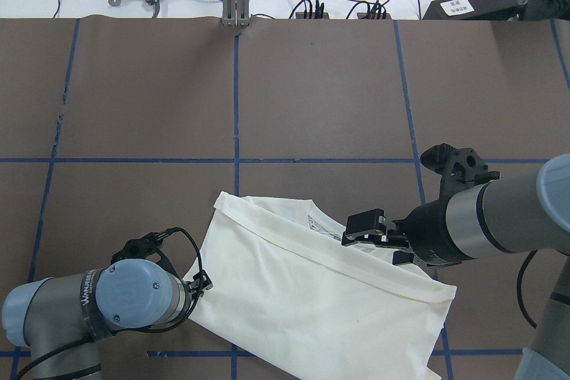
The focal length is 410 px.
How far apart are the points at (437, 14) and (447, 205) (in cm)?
90.3
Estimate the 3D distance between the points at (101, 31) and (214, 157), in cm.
45.5
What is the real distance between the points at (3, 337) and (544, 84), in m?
1.304
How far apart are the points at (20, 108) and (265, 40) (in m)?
0.605
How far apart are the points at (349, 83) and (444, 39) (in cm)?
28.6
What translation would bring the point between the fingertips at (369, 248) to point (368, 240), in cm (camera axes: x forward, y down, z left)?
-6.4, -1.7, 2.1
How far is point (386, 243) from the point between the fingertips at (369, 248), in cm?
8.3
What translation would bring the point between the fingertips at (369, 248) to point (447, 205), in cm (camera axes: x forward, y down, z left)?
-16.5, -6.3, -3.4
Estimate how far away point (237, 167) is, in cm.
89.3
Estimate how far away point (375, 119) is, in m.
0.940
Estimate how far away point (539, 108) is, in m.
0.954
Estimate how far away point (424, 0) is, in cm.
120.6
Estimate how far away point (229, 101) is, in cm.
95.3
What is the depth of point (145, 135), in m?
0.926
